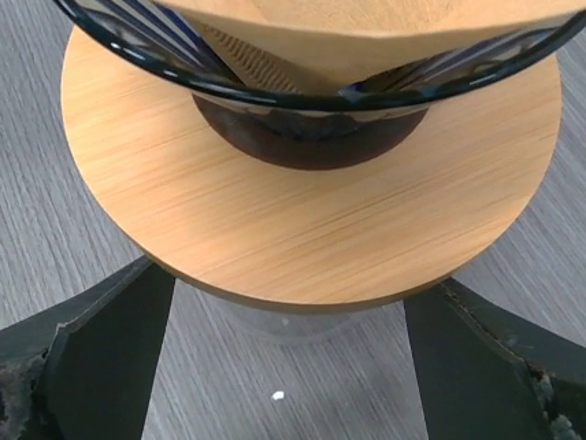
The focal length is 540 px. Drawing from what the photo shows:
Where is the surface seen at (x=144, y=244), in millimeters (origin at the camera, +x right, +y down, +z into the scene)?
(-30, 5, 109)

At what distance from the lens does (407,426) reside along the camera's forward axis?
234mm

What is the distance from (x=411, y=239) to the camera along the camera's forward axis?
0.355 feet

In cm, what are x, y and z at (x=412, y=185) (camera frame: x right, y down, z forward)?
(2.5, -0.7, 11.2)

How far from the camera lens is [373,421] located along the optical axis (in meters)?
0.23

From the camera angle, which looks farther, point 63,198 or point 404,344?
point 63,198

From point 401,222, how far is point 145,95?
0.210 ft

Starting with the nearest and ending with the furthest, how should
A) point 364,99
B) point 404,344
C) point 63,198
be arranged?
point 364,99, point 404,344, point 63,198

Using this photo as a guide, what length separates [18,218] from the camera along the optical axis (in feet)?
0.88

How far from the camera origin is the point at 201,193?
0.11m

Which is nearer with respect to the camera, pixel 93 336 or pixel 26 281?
pixel 93 336

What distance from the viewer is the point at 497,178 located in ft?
0.37

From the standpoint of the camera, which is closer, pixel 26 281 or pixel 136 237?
pixel 136 237

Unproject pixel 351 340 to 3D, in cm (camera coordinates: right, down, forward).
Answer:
(2.7, 5.5, 24.7)

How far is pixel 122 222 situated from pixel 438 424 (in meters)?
0.08

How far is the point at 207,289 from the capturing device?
0.363ft

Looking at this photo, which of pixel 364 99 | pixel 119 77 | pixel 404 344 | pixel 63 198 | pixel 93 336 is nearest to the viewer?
pixel 364 99

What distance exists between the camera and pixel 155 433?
23.2 centimetres

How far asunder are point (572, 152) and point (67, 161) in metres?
0.27

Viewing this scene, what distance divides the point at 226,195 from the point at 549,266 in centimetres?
20.5

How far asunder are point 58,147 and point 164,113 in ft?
0.62

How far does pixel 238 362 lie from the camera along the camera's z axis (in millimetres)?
243

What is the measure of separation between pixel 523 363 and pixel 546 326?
0.640 feet
